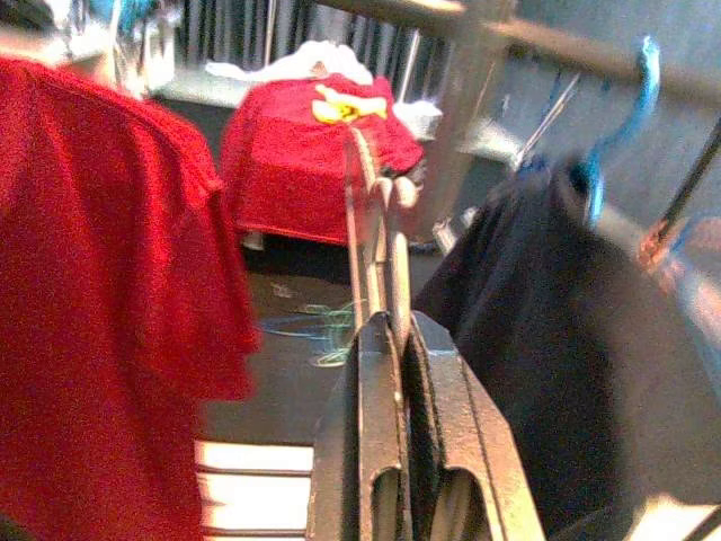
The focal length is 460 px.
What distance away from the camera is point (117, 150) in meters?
0.316

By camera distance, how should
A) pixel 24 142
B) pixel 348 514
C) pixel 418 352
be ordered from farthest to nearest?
pixel 24 142 > pixel 418 352 > pixel 348 514

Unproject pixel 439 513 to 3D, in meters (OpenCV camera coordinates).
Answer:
(0.012, 0.037, 0.067)

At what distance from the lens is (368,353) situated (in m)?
0.084

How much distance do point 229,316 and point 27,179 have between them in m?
0.188

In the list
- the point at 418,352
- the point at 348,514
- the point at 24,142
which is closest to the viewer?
the point at 348,514

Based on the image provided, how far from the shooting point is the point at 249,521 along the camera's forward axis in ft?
2.940

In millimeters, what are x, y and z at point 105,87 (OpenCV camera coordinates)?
(-169, -117, 303)

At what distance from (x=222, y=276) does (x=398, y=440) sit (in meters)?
0.351

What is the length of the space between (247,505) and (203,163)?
802 millimetres

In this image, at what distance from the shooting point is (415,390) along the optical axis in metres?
0.081

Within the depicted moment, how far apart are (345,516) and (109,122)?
32.3 centimetres

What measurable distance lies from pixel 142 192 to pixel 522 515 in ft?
1.111

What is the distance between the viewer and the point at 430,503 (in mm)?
67

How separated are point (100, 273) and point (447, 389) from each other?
340mm

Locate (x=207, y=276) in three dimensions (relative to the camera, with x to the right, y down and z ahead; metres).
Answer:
(-0.129, 0.011, 0.387)

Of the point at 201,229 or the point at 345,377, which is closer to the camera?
the point at 345,377

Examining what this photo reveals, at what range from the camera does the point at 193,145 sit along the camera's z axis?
349 millimetres

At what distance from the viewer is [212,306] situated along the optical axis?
1.324ft

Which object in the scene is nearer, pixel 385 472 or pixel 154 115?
pixel 385 472

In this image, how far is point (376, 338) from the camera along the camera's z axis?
3.51 inches

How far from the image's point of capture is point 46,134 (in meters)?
0.287

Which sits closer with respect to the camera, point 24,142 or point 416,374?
point 416,374
